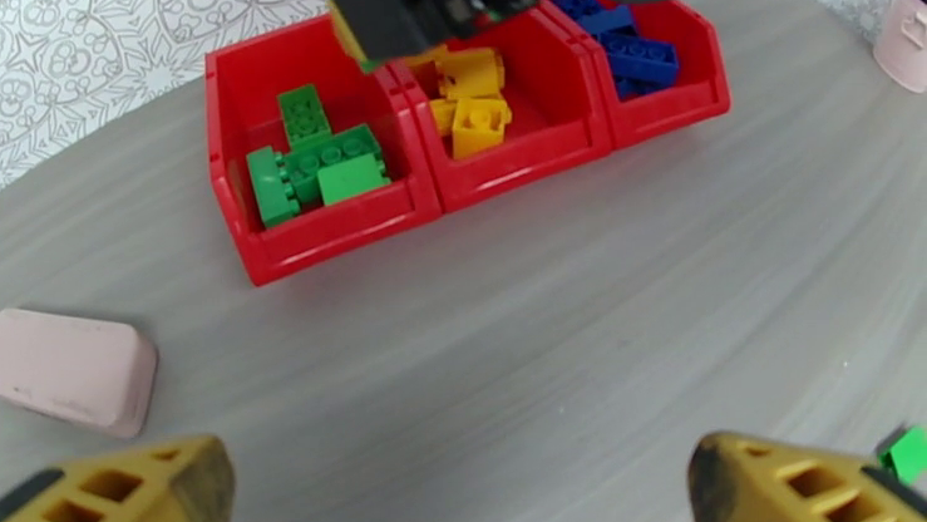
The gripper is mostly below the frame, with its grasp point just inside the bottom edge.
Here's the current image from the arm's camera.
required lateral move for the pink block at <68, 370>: left
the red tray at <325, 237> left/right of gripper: left
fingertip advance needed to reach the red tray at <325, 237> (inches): 7.9
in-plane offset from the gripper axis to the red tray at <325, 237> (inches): 2.8 to the left, 2.3 down
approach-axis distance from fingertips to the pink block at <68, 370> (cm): 12.1
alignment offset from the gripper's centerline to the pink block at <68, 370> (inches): 9.4 to the left, 4.4 down
